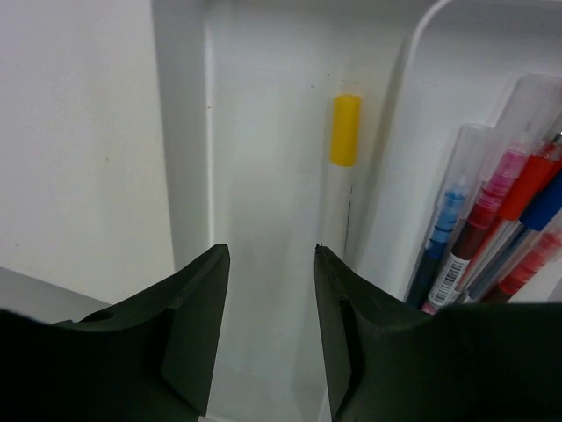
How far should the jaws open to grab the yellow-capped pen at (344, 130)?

12 millimeters.

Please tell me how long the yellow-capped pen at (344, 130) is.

32 millimeters.

